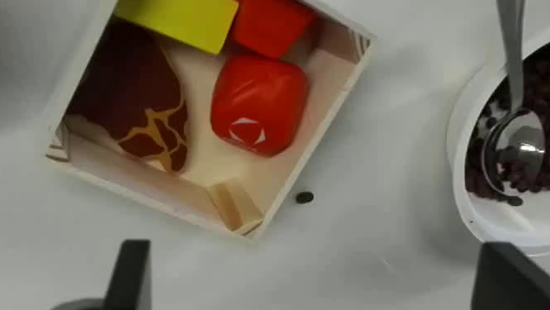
Operator: Please report the distance between the lens and the spot at x=280, y=64.
Robot: 326 millimetres.
Operator: Can you see whether the spot at x=393, y=174 or the spot at x=97, y=228 is farther from the camera?
Robot: The spot at x=393, y=174.
Operator: Where along the depth axis is the spot at x=369, y=226, counting from the camera?
Robot: 435 millimetres.
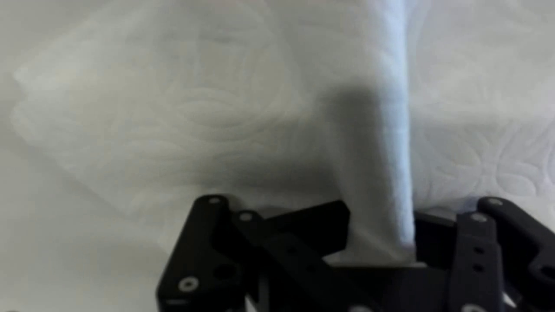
Operator: Please report the distance between the lens and the spot at x=92, y=40.
Robot: 118 millimetres.
Operator: Where along the depth axis is the spot at x=361, y=248, counting from the camera?
Robot: 132 millimetres.
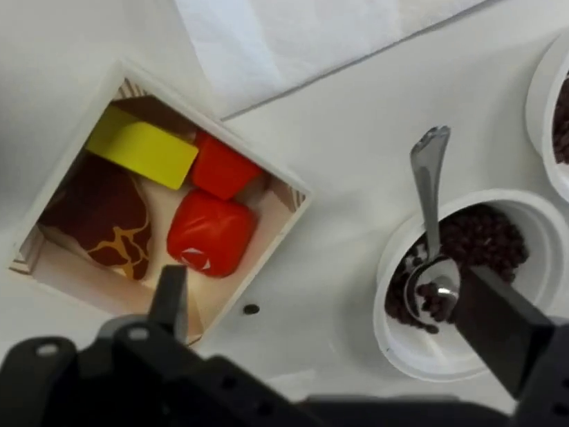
Operator: Please report the distance between the lens and the spot at x=328, y=148.
Robot: 357 millimetres.
Operator: Where along the depth axis is the spot at x=88, y=88, counting from the camera?
Robot: 295 millimetres.
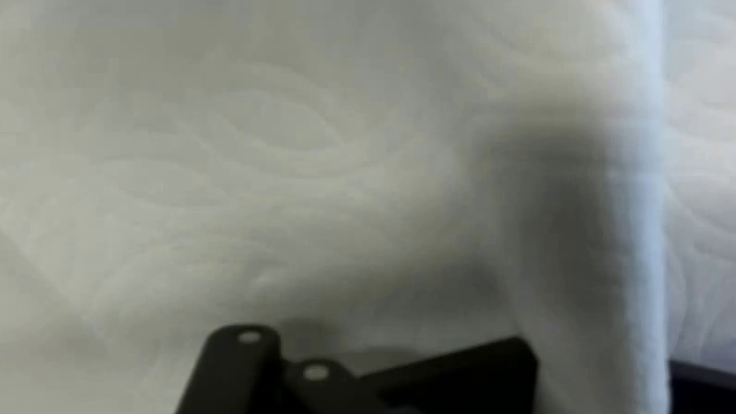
Operator: Please report the distance between the lens and the spot at x=480, y=125.
Robot: 125 millimetres.
Operator: Where along the depth axis is the spot at x=52, y=357, counting from the camera?
Robot: 148 millimetres.
